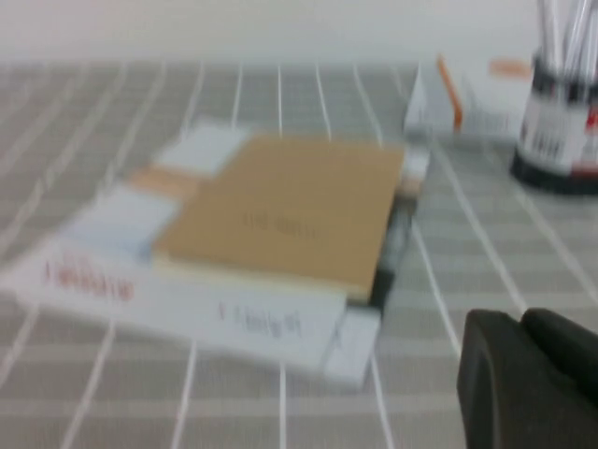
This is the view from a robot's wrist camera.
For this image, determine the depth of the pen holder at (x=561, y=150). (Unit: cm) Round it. Approximately 44 cm.
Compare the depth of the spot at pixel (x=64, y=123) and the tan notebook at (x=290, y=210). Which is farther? The spot at pixel (x=64, y=123) is deeper.
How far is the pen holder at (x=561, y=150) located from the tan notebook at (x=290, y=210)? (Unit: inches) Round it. Roughly 9 in.
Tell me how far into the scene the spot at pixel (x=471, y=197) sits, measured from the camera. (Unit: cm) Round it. Its depth is about 45 cm.
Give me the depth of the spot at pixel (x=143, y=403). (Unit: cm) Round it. Maybe 28 cm.
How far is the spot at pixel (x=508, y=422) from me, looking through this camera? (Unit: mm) About 71 mm.
